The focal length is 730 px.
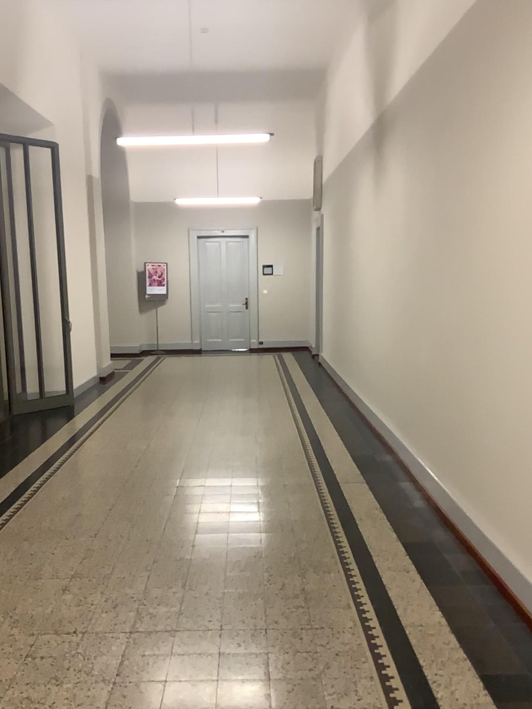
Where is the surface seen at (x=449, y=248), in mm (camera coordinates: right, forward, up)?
(1148, 4634, 662)

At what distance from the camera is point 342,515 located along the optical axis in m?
4.63

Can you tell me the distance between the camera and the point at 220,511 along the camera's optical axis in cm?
472

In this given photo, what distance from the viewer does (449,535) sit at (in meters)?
4.30

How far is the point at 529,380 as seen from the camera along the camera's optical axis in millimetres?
3244

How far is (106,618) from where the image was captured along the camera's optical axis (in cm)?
328

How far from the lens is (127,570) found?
3.81m

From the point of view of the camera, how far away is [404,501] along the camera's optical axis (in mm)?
4976

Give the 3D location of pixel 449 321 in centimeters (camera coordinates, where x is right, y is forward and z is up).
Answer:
(115, 464, 21)

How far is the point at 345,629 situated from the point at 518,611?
0.80m

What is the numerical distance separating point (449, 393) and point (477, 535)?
3.19ft

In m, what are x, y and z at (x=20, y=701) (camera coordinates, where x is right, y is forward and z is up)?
(-0.90, 2.64, -1.28)

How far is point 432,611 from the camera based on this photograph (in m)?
3.32

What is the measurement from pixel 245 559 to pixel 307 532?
53 cm

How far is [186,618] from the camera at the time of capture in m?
3.29
